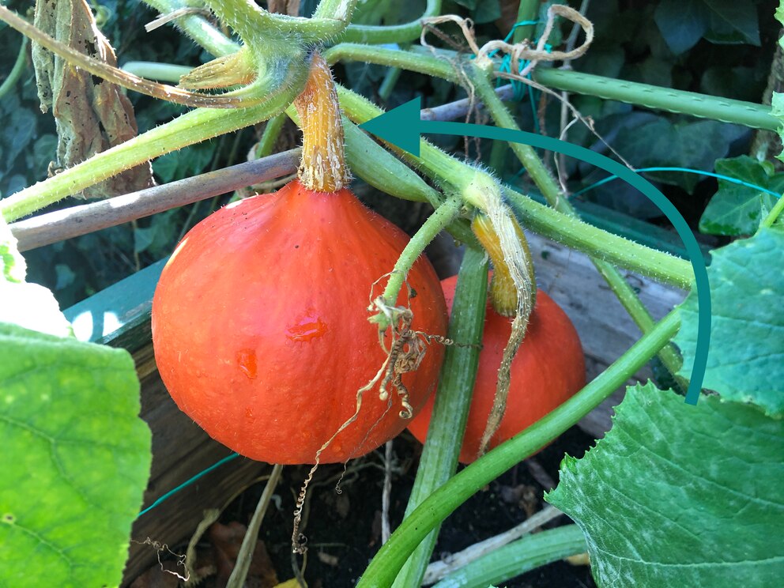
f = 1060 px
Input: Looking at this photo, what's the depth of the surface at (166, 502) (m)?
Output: 0.785 m, roughly.
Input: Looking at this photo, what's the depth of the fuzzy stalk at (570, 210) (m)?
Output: 0.746 m, roughly.
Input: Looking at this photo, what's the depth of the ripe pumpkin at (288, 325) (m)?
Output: 0.583 m, roughly.
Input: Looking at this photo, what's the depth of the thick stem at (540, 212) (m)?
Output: 0.635 m, roughly.
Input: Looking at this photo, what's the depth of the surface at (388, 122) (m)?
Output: 0.635 m, roughly.
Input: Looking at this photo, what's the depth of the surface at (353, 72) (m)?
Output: 1.000 m, roughly.
